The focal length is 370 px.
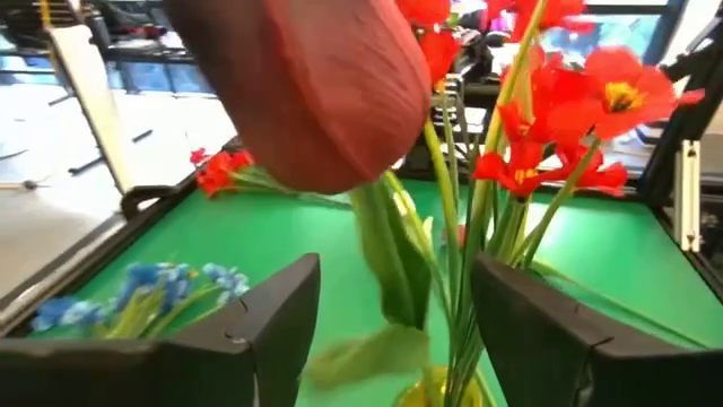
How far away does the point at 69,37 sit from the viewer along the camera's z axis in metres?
1.65

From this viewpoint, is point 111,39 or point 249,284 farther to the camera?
point 111,39

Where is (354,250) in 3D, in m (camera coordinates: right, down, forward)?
(-0.015, 0.058, 0.490)

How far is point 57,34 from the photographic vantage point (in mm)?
1618

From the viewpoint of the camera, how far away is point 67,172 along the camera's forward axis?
2471 mm

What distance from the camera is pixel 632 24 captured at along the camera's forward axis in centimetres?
272.0

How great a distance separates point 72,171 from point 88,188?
31.6cm

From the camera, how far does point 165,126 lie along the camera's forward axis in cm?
312.8

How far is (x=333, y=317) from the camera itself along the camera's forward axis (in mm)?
398

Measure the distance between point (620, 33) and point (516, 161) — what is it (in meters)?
3.53

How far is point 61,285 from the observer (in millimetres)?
415

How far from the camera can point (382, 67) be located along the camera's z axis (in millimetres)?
57

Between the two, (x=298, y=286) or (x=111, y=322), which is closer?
(x=298, y=286)

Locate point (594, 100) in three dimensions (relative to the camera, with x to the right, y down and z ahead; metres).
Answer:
(0.066, -0.031, 0.104)

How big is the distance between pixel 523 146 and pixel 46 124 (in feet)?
13.67

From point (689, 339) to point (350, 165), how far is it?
1.578 feet

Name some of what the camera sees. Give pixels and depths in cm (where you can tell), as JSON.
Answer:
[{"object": "bud", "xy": [316, 91], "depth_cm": 5.1}, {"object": "stems", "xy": [390, 254]}]

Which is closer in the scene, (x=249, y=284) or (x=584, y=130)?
(x=584, y=130)
